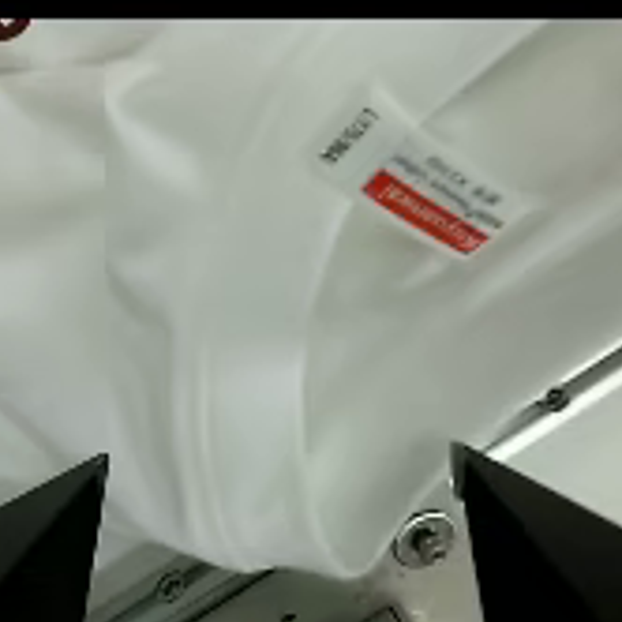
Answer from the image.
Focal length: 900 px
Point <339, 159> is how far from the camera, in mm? Around 211 mm.
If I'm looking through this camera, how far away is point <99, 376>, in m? Around 0.221 m.
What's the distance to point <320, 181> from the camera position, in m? Around 0.211 m.
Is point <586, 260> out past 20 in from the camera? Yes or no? No.
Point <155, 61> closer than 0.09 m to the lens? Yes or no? No.
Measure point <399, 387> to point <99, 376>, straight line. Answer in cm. Around 8.3 cm.
